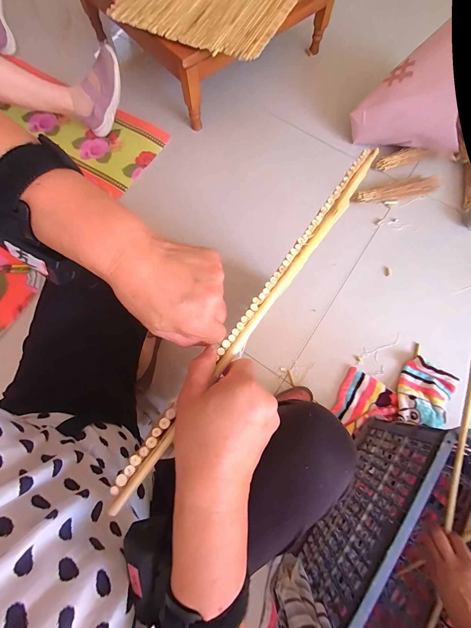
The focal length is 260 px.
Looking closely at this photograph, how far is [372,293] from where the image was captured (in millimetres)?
794

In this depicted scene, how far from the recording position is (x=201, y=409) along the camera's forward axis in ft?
0.648

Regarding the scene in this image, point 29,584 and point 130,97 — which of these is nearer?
point 29,584

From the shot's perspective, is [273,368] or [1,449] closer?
[1,449]

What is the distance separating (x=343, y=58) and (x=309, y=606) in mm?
1747

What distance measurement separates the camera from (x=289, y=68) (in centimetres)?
111.6

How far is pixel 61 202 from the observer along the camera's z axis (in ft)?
0.581

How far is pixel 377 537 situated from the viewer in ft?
1.399

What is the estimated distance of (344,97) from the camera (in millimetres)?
1244

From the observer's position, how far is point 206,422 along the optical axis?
19.2 centimetres

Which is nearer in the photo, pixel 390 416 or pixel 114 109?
pixel 390 416

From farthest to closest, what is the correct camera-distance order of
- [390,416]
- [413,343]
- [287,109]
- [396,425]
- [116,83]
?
[287,109] → [116,83] → [413,343] → [390,416] → [396,425]

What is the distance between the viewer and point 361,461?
615mm

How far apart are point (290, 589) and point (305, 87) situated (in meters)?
1.671

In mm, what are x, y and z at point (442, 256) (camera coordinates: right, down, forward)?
(652, -182, 831)

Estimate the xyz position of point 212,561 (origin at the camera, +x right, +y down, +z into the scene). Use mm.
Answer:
(-15, 162, 172)

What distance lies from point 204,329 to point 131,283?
6.8cm

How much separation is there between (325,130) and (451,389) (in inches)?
51.37

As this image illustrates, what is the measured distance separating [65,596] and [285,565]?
0.517m

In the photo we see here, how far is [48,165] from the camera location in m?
0.179

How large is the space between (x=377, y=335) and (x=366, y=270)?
0.206 meters

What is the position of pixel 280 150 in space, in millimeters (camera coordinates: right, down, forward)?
(163, -596, 960)

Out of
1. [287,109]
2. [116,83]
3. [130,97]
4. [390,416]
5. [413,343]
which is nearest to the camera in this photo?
[390,416]
